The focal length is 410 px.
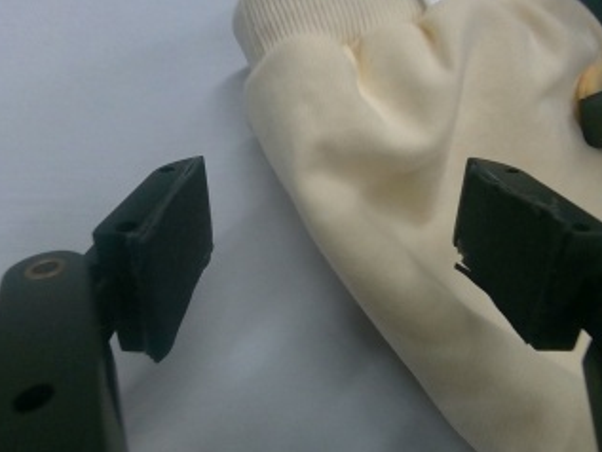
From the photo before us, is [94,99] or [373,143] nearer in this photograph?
[373,143]

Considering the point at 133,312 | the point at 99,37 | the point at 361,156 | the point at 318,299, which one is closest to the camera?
the point at 133,312

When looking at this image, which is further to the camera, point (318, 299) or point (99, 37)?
point (99, 37)

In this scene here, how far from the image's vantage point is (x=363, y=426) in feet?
0.39

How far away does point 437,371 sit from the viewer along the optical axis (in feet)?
0.37

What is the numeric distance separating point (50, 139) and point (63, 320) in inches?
3.70

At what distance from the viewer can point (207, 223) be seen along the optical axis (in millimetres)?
110

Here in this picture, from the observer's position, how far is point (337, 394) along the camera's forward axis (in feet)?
0.40

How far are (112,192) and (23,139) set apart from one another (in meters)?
0.03

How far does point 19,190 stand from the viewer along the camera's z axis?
12.5cm

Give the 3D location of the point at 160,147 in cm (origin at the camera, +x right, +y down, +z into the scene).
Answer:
(-4.8, -2.7, 14.1)

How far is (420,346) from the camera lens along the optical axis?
0.366ft

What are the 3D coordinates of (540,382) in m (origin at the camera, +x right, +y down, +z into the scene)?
(0.071, 0.046, 0.120)

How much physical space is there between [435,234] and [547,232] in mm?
62

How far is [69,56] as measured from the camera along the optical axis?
0.15 metres

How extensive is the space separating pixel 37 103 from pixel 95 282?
0.311 feet

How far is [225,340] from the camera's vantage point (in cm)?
12.1

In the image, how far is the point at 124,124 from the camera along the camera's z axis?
14.1 centimetres

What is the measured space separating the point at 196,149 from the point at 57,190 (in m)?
0.04

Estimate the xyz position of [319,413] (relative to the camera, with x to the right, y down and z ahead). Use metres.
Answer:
(0.006, 0.054, 0.119)

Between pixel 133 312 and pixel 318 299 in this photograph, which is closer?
pixel 133 312

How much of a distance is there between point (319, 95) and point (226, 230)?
0.05 meters

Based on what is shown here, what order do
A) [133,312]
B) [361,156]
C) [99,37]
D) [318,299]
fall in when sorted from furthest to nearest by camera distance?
[99,37] > [318,299] > [361,156] > [133,312]
